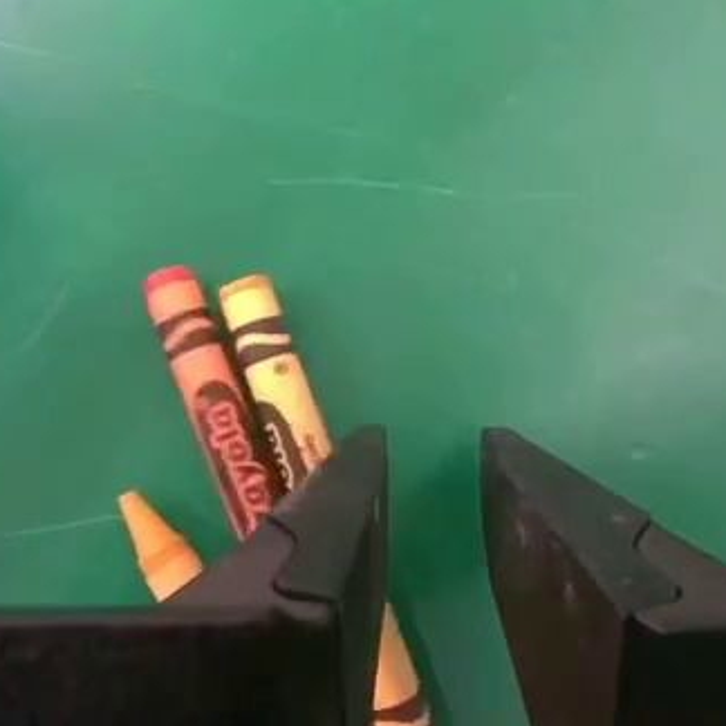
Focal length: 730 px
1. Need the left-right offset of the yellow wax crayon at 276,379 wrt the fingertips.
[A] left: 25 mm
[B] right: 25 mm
[A] left: 25 mm
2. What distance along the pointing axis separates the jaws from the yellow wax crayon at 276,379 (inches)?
0.3 in
